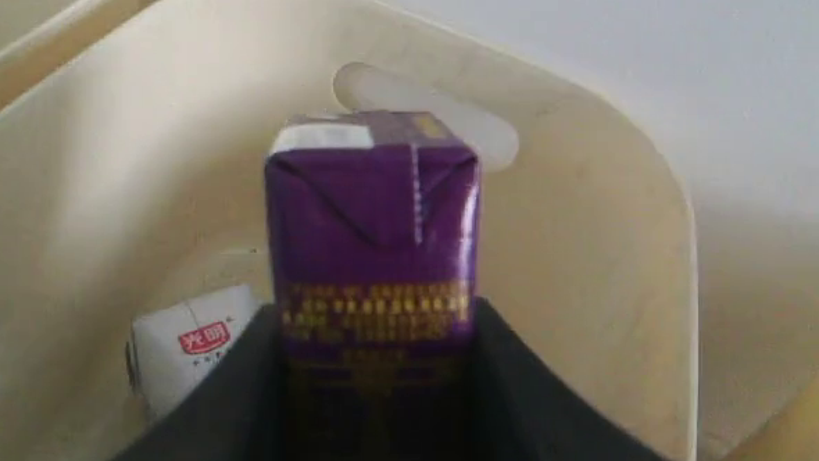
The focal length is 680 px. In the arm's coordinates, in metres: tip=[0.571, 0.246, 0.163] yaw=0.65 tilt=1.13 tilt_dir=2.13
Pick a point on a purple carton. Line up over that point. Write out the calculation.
Purple carton: at (372, 267)
Where the gripper would land: (369, 349)
Error right in the image ≈ -0.008 m
Error up in the image ≈ -0.010 m (measured parallel to the ground, though from here the point appears above the landing spot)
Image right, in the arm's axes = (cos(yaw), sin(yaw)) = (cos(0.65), sin(0.65)) = (0.796, 0.605)
Image up, in the arm's axes = (-sin(yaw), cos(yaw)) = (-0.605, 0.796)
Move = error right * image right + error up * image up = -0.008 * (0.796, 0.605) + (-0.010) * (-0.605, 0.796) = (0.000, -0.013) m
Goal = tip + move = (0.571, 0.246) + (0.000, -0.013) = (0.571, 0.233) m
Distance to move = sqrt(0.000^2 + (-0.013)^2) = 0.013 m
Lined up already (within 0.02 m)? 0.013 < 0.02, so yes
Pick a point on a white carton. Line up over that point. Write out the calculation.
White carton: at (188, 347)
Where the gripper would land: (369, 349)
Error right in the image ≈ -0.040 m
Error up in the image ≈ 0.061 m
Image right, in the arm's axes = (cos(yaw), sin(yaw)) = (cos(0.65), sin(0.65)) = (0.796, 0.605)
Image up, in the arm's axes = (-sin(yaw), cos(yaw)) = (-0.605, 0.796)
Move = error right * image right + error up * image up = -0.040 * (0.796, 0.605) + 0.061 * (-0.605, 0.796) = (-0.069, 0.024) m
Goal = tip + move = (0.571, 0.246) + (-0.069, 0.024) = (0.502, 0.270) m
Distance to move = sqrt((-0.069)^2 + 0.024^2) = 0.073 m
Lined up already (within 0.02 m)? 0.073 >= 0.02, so no
